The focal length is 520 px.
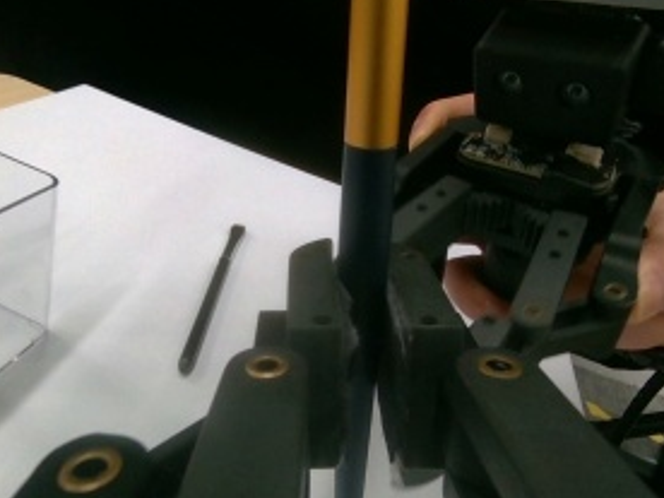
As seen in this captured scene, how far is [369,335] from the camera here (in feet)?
0.27

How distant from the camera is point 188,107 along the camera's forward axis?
0.96 m

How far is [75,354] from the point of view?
24.5 cm

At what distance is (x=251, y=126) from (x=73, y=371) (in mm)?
728

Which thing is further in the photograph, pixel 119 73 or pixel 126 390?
pixel 119 73

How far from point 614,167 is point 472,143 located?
0.05 m

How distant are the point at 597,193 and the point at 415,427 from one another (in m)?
0.12

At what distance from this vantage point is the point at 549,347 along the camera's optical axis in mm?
131

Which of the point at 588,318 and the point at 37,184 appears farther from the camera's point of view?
the point at 37,184

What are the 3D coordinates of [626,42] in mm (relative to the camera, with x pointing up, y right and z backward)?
(58, 82, -149)

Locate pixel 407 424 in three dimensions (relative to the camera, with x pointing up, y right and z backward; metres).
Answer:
(-0.023, 0.010, -0.069)

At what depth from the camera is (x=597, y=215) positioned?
161mm

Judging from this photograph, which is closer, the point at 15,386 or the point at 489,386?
the point at 489,386

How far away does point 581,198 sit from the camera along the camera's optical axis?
0.523 ft

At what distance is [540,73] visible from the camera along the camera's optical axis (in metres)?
0.16

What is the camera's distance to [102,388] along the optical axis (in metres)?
0.23

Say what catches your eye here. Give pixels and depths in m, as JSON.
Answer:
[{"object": "upright pen", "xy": [376, 73], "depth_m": 0.062}]

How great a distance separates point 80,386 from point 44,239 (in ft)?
0.23
